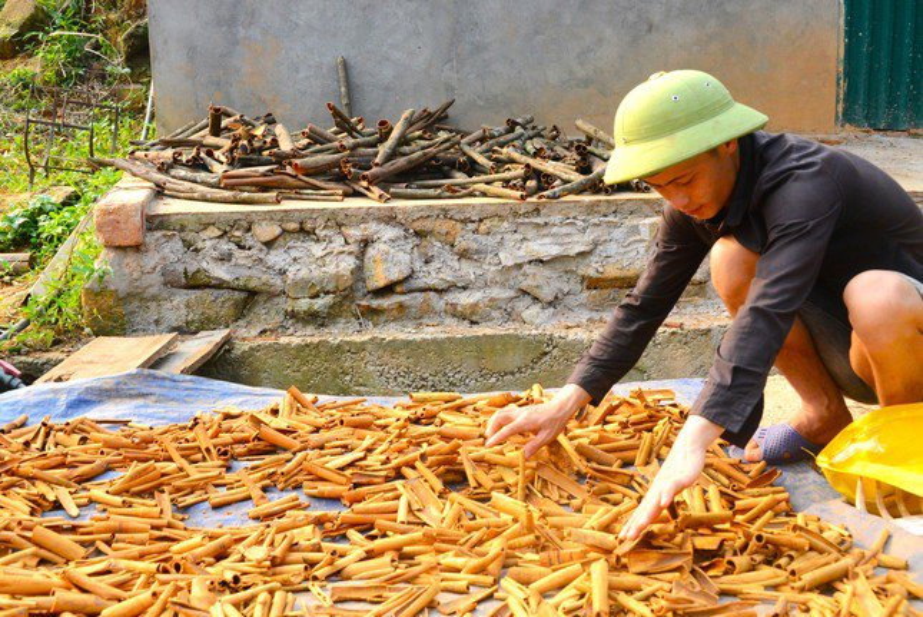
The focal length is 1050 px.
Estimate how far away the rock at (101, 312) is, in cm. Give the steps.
Edge pixels: (103, 289), (103, 335)
Physical size ≈ 21.8 cm
Size in the image = 335 - 289 = 46 px
Depth = focal length * physical size / size in the image = 1050 * 21.8 / 46 = 497.6 cm
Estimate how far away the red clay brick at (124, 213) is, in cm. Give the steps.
Edge pixels: (93, 216), (146, 216)
Physical size ≈ 24.7 cm
Size in the image = 146 - 93 = 53 px
Depth = focal length * physical size / size in the image = 1050 * 24.7 / 53 = 489.3 cm
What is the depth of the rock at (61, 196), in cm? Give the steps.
Edge pixels: (40, 194), (78, 194)
Physical size ≈ 26.7 cm
Size in the image = 78 - 40 = 38 px
Depth = focal length * physical size / size in the image = 1050 * 26.7 / 38 = 737.8 cm
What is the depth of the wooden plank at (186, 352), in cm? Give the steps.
Edge pixels: (150, 367), (231, 331)
Physical size ≈ 38.7 cm
Size in the image = sqrt((231 - 150)^2 + (367 - 331)^2) = 89 px
Depth = focal length * physical size / size in the image = 1050 * 38.7 / 89 = 456.6 cm
